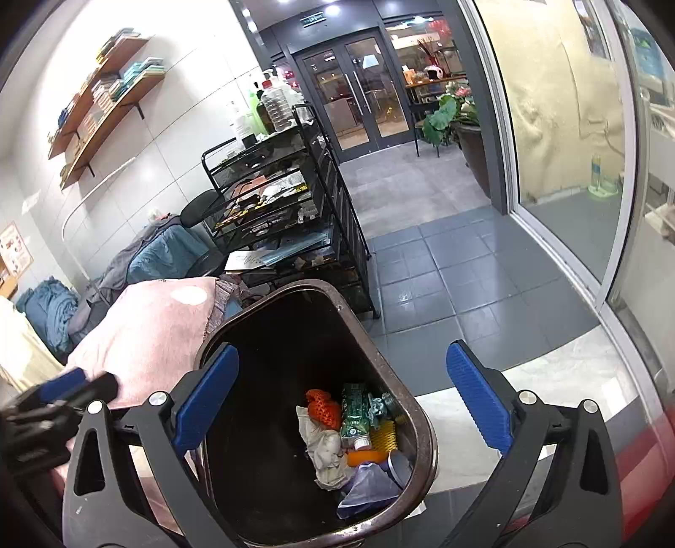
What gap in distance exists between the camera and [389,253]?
1451mm

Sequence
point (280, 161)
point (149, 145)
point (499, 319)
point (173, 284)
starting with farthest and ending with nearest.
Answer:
point (149, 145)
point (499, 319)
point (280, 161)
point (173, 284)

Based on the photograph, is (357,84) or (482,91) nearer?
(482,91)

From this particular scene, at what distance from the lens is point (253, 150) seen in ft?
2.26

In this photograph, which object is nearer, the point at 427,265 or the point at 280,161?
the point at 280,161

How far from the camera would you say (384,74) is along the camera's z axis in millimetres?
3163

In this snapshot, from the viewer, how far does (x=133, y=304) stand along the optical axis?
1.149 feet

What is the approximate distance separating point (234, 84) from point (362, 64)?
3.32 metres

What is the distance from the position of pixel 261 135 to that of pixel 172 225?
2.483ft

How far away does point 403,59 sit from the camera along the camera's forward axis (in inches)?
113.65

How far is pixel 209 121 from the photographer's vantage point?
3.302 feet

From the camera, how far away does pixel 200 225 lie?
4.182 feet

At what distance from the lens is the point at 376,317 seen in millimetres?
1086

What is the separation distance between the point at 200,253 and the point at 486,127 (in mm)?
1661

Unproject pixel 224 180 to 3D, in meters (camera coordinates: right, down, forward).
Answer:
(-0.382, -0.298, 0.742)

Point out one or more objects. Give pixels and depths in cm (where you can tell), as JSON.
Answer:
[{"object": "tall glass panel", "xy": [561, 126]}, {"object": "black wire cart", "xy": [295, 202]}, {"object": "large potted plant", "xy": [455, 122], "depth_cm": 151.9}]

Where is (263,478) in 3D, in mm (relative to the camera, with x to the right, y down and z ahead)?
(-104, 273, 251)

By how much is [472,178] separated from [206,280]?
7.500 feet
